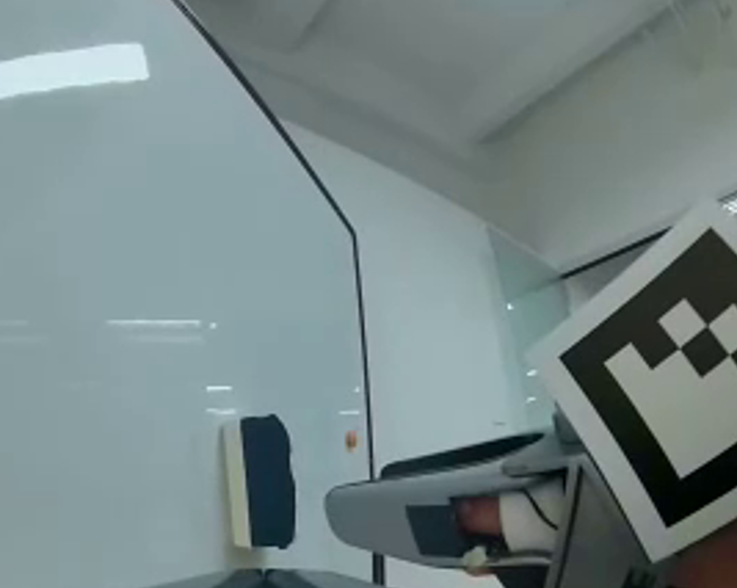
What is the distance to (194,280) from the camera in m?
0.34

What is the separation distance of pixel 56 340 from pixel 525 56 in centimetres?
326.0

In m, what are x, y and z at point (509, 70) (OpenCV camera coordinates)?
(0.997, -1.544, 2.795)

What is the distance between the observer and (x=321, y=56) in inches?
91.59

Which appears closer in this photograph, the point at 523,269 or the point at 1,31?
the point at 1,31

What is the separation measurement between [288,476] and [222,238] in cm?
24.4

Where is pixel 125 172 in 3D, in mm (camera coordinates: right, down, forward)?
(-182, -100, 285)

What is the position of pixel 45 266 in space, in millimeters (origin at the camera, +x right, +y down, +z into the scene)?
(-183, -22, 197)

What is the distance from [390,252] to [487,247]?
0.86 metres

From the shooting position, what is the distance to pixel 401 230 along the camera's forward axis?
192.9cm

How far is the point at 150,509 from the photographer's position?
22.7 centimetres

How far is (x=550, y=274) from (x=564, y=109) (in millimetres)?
1276

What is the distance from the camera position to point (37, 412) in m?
0.17

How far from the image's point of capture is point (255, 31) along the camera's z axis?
6.454 feet

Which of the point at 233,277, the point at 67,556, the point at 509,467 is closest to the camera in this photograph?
the point at 509,467

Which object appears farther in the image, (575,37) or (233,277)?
(575,37)

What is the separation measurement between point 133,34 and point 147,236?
0.21m

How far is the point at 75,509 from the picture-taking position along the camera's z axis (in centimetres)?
17.4

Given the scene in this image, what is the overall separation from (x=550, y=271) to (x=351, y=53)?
1949 millimetres

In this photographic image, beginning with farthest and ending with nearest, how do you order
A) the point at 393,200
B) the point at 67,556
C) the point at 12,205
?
the point at 393,200 > the point at 12,205 > the point at 67,556

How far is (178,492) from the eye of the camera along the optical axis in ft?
0.84

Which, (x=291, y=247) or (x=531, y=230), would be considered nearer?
(x=291, y=247)

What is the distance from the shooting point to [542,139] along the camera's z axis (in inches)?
124.06
